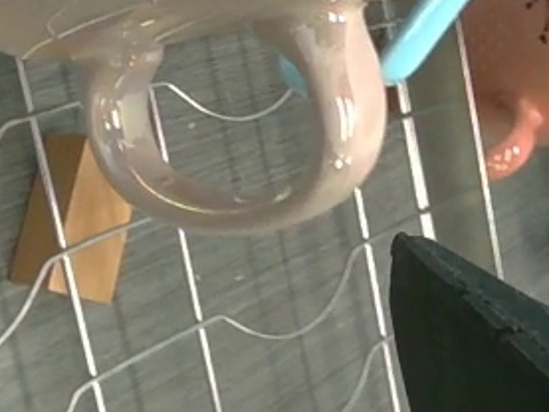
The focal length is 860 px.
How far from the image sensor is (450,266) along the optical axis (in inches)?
5.18

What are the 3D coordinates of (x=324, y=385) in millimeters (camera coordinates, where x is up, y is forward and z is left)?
(-77, 380, -20)

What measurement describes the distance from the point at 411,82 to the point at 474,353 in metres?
0.24

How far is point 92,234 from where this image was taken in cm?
26.5

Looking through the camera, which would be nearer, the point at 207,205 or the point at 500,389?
the point at 500,389

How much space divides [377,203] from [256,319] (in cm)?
9.0

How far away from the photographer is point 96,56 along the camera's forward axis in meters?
0.20

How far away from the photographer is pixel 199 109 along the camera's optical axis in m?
0.33

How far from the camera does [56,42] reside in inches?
7.60

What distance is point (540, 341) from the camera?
10.0 cm

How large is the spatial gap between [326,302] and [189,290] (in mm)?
78

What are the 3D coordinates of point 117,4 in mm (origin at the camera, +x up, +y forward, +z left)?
(41, 170, 32)

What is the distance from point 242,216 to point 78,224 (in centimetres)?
9.5

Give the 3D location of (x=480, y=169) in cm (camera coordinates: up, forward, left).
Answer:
(1.4, 32.8, -7.6)

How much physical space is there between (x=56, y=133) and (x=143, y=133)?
0.253 ft

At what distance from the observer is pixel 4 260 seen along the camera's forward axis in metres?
0.27

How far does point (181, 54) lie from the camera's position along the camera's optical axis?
12.60 inches

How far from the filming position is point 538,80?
336 mm

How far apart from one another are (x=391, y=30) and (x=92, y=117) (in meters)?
0.09
